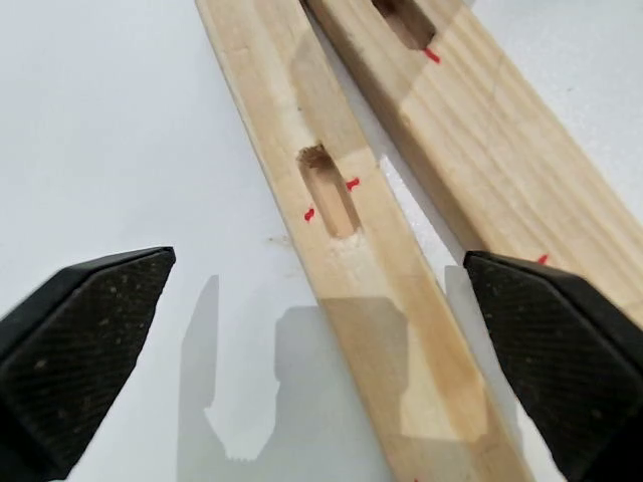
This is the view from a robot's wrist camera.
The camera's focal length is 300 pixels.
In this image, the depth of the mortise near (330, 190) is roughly 113 mm.
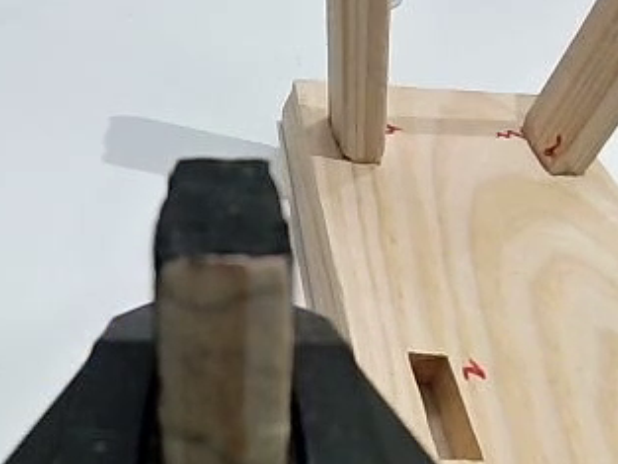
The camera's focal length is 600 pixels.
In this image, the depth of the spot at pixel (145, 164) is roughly 289 mm.
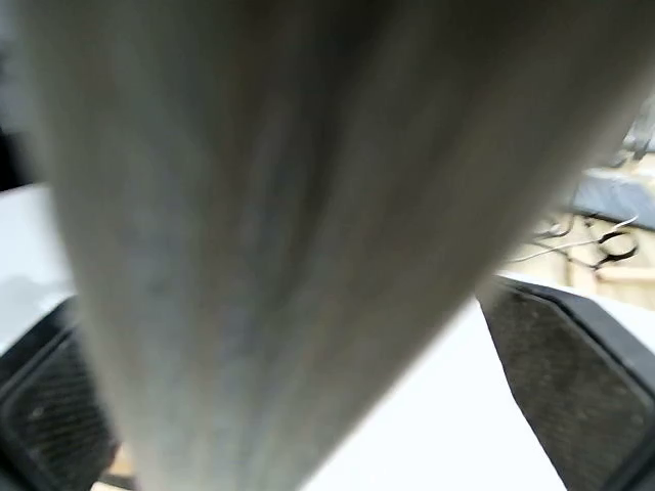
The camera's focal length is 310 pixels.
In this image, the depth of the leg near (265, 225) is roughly 42 mm.
